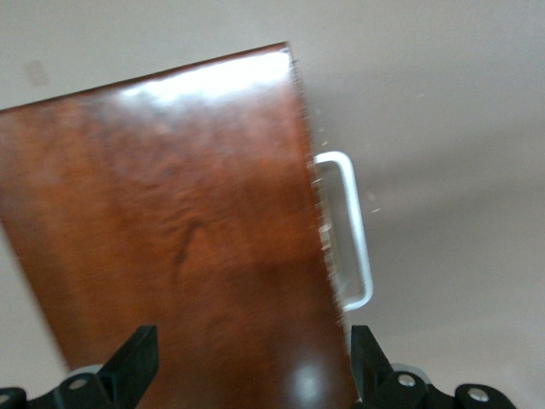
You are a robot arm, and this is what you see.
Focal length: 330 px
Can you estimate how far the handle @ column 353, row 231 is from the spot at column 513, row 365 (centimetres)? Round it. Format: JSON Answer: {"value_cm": 37}
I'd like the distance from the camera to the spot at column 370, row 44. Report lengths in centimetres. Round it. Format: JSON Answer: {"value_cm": 42}
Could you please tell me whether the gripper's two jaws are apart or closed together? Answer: The gripper's jaws are apart.
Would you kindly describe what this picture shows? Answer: A glossy reddish-brown wooden box-like object with a pale handle on one side sits on a plain light surface, with two black gripper jaws at the bottom edge.
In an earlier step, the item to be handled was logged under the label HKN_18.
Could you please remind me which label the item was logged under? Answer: HKN_18
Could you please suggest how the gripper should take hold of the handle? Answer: Line the jaws up on either side of the handle's long bar, then close them gently before pulling.
